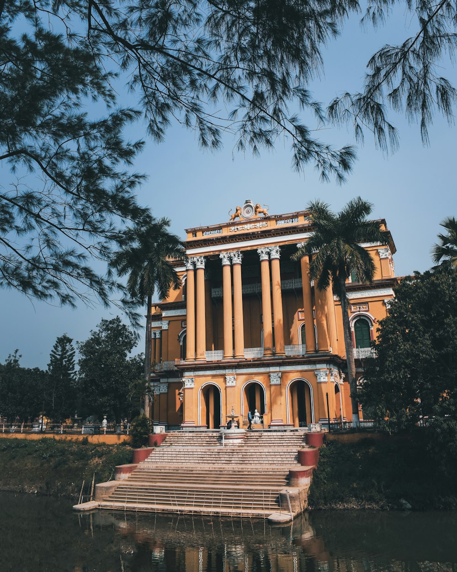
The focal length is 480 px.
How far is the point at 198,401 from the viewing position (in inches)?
1287

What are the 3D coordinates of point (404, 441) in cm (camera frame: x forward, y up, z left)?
(2206, -715, -809)

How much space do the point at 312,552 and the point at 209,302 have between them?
25.7 meters

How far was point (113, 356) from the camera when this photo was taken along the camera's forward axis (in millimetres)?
40312

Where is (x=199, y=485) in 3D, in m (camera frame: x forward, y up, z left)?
(21.08, -8.76, 1.26)

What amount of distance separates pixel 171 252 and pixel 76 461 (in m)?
13.7

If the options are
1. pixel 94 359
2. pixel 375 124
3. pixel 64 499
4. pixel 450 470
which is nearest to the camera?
pixel 375 124

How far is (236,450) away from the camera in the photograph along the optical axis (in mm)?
25016

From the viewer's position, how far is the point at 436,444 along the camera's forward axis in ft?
62.1

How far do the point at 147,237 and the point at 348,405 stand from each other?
29426 millimetres

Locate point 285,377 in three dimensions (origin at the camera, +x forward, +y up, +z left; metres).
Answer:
(31.31, -5.96, -3.72)

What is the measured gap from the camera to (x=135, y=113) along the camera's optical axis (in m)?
7.01

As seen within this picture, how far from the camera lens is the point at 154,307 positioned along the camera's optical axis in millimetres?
43844

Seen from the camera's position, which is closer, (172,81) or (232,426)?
(172,81)

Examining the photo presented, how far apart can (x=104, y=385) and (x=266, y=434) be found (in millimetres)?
17699

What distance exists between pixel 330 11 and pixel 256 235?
2850 centimetres

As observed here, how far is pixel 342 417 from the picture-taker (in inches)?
1287

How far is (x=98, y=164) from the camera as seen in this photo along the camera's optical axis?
6891 mm

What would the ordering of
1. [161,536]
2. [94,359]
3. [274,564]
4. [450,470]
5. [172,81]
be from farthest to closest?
[94,359], [450,470], [161,536], [274,564], [172,81]

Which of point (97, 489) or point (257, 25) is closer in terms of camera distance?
point (257, 25)

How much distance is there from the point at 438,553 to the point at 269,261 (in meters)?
24.1

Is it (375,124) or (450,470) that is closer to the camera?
(375,124)

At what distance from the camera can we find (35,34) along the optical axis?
6.16 m
